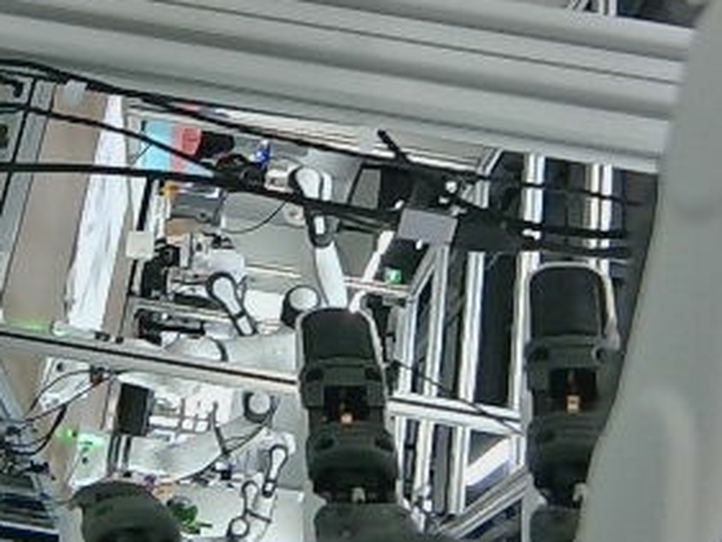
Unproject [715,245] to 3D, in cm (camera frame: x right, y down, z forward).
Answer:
(2.4, -0.2, 8.4)

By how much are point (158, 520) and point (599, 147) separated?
0.362 metres

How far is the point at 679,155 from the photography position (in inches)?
3.51

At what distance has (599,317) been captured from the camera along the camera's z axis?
0.243 meters

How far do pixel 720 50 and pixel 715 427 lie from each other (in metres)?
0.027

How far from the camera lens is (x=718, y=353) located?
0.082 metres

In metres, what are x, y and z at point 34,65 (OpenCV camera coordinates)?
(-0.140, -0.088, 0.498)

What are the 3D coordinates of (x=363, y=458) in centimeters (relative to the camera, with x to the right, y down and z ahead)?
(0.0, 3.6, 23.0)

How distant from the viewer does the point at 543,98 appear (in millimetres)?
516

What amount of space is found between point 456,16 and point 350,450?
13.01 inches

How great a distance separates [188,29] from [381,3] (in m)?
0.085

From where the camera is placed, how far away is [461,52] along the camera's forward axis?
20.19 inches

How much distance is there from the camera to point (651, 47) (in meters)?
0.524

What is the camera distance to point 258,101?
0.514 m

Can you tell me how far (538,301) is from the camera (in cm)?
24.8

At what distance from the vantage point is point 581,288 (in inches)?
9.86
